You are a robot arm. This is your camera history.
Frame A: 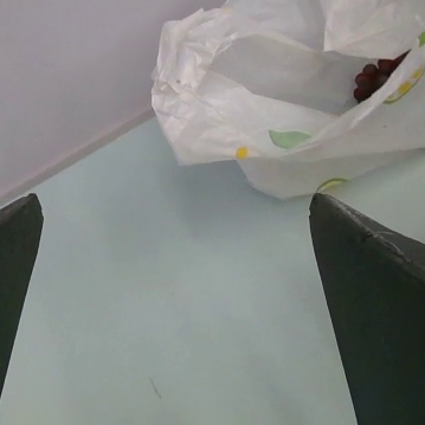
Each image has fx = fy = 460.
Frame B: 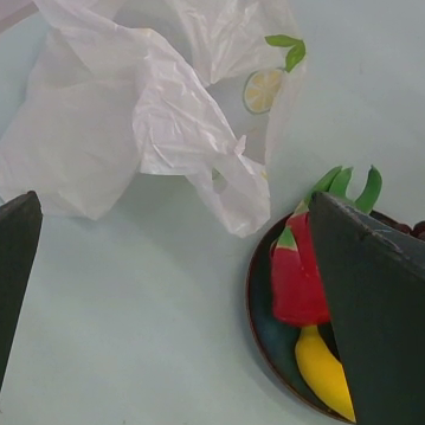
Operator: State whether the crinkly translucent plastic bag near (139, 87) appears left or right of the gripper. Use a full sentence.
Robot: The crinkly translucent plastic bag near (139, 87) is positioned to the gripper's left.
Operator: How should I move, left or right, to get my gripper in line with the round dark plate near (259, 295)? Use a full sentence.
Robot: The round dark plate near (259, 295) lies to the gripper's right.
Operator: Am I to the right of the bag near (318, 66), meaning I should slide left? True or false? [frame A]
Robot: False
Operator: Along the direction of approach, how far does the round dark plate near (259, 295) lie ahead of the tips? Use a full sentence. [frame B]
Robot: Ignoring sideways offset, the round dark plate near (259, 295) is ahead of the fingertips along the gripper's axis by 100 millimetres.
